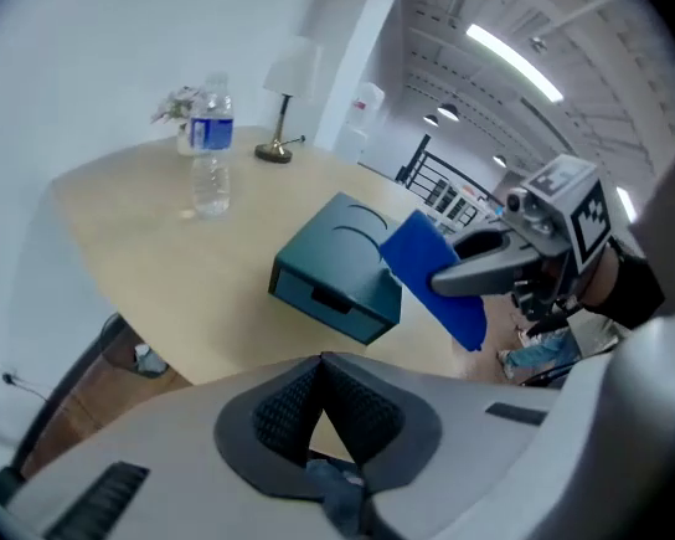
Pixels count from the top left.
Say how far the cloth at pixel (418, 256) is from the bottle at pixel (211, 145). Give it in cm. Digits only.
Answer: 29.3
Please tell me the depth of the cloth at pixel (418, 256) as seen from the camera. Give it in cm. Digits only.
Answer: 16.6
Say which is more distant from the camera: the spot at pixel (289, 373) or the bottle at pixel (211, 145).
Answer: bottle at pixel (211, 145)
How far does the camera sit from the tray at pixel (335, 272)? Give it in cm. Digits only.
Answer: 20.6
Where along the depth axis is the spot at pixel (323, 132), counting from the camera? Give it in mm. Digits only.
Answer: 1180
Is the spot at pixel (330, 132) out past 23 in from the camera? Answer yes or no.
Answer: yes
